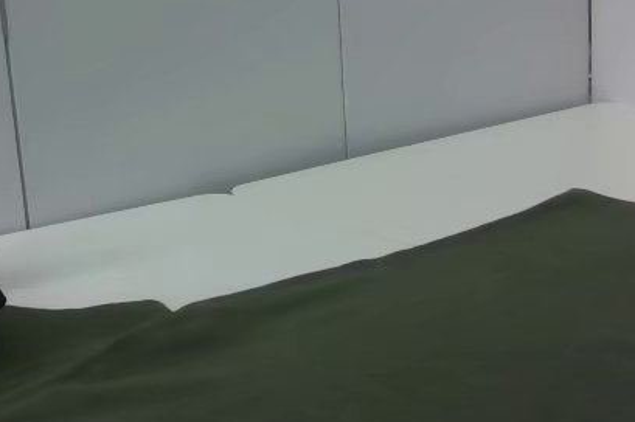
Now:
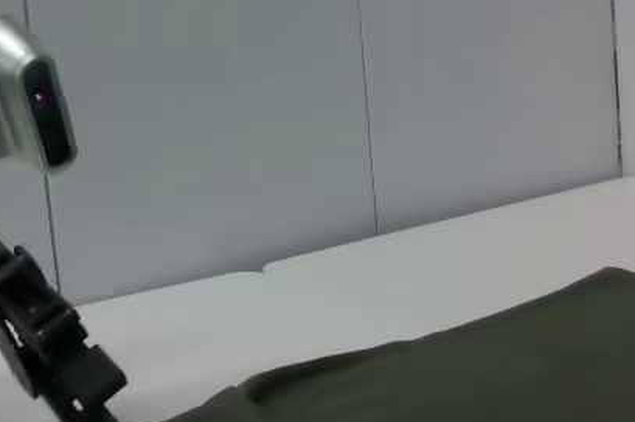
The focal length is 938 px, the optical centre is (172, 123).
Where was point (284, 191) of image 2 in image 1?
[254, 114]
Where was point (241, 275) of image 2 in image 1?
[206, 197]
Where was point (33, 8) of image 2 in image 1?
out of view
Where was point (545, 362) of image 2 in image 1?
[504, 279]
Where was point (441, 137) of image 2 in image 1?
[413, 62]
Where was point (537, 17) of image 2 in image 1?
out of view
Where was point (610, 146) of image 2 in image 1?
[580, 73]
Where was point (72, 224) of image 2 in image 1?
[39, 144]
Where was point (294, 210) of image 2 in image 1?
[263, 133]
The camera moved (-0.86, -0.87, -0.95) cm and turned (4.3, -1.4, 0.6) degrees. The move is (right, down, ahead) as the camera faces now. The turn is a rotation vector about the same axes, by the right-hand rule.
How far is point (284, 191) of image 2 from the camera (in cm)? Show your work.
Same point in image 1: (254, 114)
Lens distortion: small
Corrected for the turn = (254, 114) rotated by (-4.3, 1.4, -0.6) degrees = (278, 184)
Disparity in y = 184 - 191 = -7 px, too small to triangulate
Depth by eye ~ 102.8 cm
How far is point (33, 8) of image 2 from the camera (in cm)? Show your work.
Same point in image 1: out of view, so can't triangulate
Depth by eye ~ 88.7 cm
